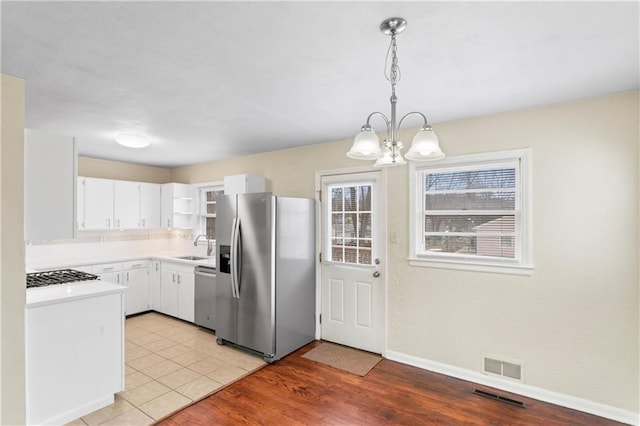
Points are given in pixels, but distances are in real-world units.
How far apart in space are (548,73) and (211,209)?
4.74m

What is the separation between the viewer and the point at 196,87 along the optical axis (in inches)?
89.7

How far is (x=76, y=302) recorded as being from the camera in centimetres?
238

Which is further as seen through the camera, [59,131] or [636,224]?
[59,131]

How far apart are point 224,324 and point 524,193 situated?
337 cm

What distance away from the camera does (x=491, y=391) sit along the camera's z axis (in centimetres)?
275

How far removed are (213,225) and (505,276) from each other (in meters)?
4.25

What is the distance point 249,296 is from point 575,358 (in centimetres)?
297

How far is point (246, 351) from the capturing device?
3.57 m

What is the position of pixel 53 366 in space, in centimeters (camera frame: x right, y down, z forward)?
(-188, 108, 224)

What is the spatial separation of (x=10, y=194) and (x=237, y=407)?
215cm

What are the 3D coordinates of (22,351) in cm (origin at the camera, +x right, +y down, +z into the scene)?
(-188, 87, 200)

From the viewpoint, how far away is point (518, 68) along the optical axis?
1991mm

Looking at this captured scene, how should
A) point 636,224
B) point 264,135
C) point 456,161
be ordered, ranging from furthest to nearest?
point 264,135
point 456,161
point 636,224

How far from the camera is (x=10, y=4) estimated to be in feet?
4.48

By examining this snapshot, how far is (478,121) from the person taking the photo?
291 centimetres

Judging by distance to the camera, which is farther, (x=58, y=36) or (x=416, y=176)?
(x=416, y=176)

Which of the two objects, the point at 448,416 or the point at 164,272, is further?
the point at 164,272

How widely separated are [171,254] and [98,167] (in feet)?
5.85

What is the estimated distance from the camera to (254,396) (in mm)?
2684

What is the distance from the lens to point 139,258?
16.0 ft

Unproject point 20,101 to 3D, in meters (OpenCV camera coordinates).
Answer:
(-1.86, -0.69, 1.97)

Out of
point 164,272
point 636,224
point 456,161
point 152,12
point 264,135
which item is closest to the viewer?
point 152,12
